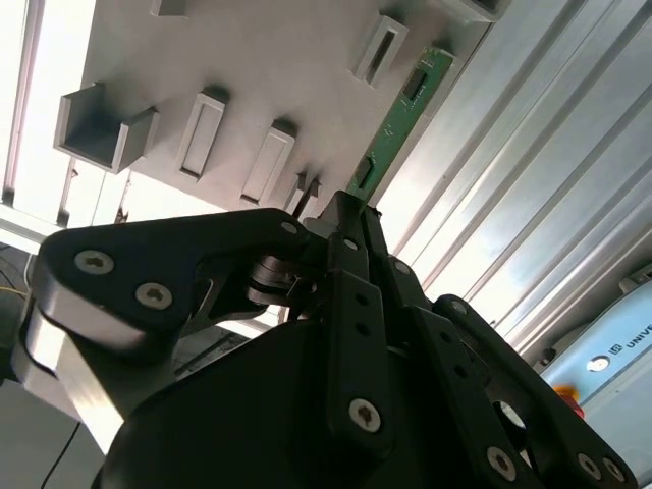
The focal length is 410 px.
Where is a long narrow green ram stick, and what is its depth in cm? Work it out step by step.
Pixel: (435, 61)
Edge pixels: (356, 195), (442, 50)
Size in pixels = √((442 − 356)² + (195 − 50)²) = 169 px
True size ≈ 6.6 cm
Distance = focal length × true size ÷ size in pixels = 410 × 6.6 ÷ 169 = 16.0 cm
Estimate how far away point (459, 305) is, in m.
0.13
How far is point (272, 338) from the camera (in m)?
0.08
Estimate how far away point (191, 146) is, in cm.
26.0
